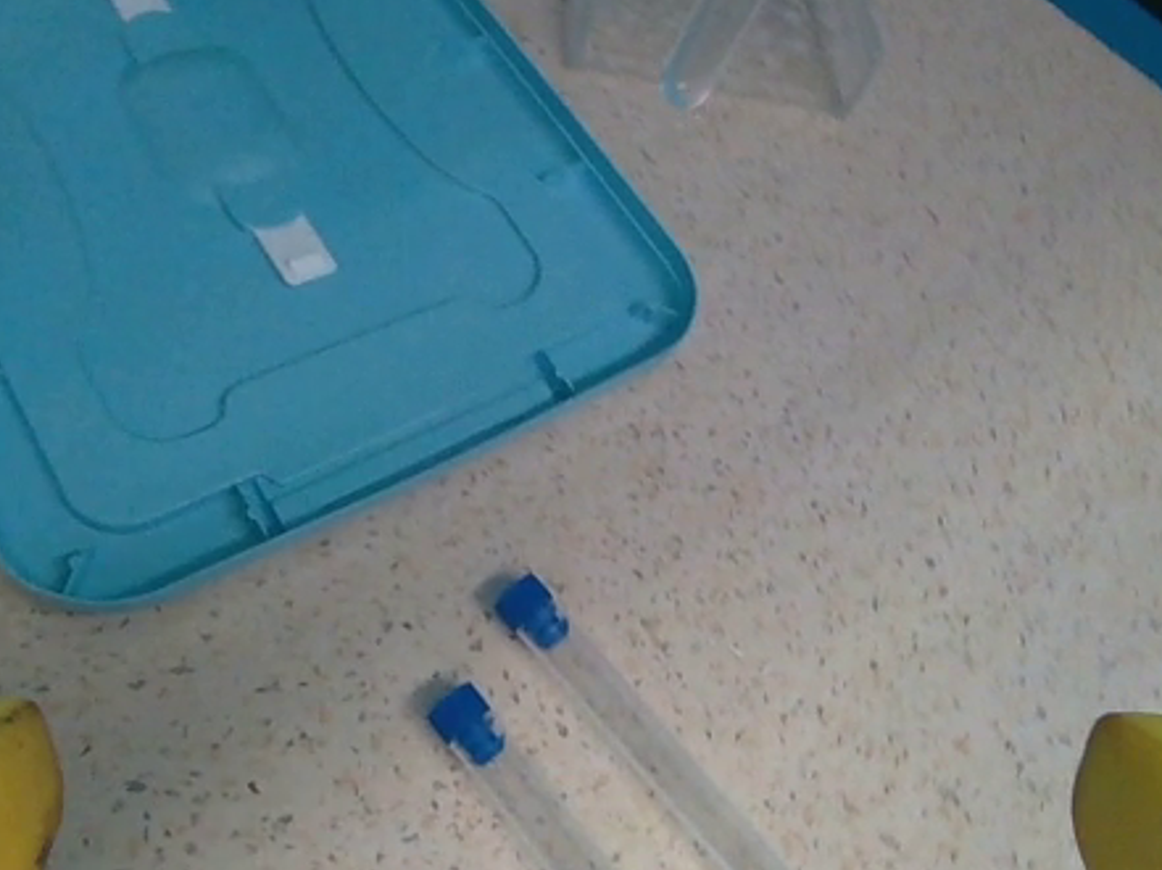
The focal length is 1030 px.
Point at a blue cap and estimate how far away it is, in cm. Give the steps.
Pixel: (528, 607)
Opposite edges: (508, 587), (560, 640)
Span in pixels = √((560 - 508)² + (640 - 587)²) = 74 px
Physical span ≈ 2.1 cm
Distance = focal length × physical span / span in pixels = 1030 × 2.1 / 74 = 29.2 cm
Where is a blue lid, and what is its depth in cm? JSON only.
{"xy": [227, 230], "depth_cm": 35.2}
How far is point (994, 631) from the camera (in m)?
0.340
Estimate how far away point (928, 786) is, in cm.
30.7
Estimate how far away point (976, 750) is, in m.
0.317
